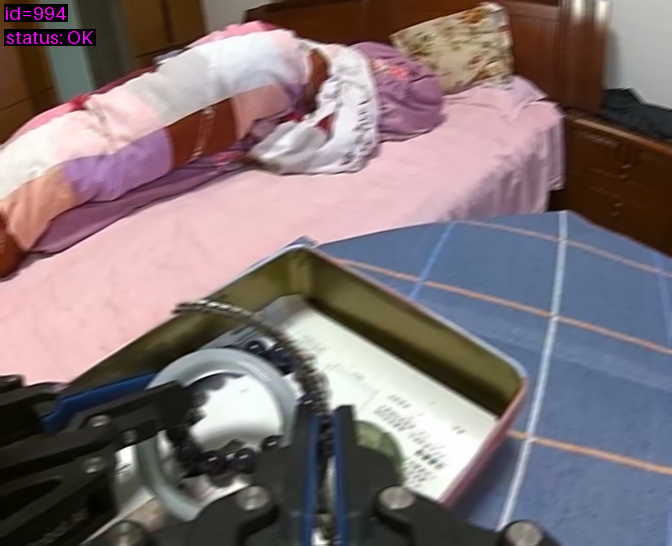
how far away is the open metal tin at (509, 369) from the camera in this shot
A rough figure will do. 0.16 meters
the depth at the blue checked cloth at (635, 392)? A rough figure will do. 0.18 meters
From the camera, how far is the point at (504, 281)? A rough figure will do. 0.27 meters
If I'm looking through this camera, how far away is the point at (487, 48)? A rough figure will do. 1.31 meters
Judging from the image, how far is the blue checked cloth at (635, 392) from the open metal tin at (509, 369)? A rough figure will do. 0.10 meters
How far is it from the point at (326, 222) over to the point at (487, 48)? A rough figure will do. 1.15 meters
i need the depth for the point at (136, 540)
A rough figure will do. 0.06 meters
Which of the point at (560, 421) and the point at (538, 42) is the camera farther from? the point at (538, 42)
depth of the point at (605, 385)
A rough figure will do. 0.19 meters
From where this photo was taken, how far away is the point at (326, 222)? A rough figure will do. 0.68 meters
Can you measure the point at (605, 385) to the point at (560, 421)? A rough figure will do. 0.04 meters
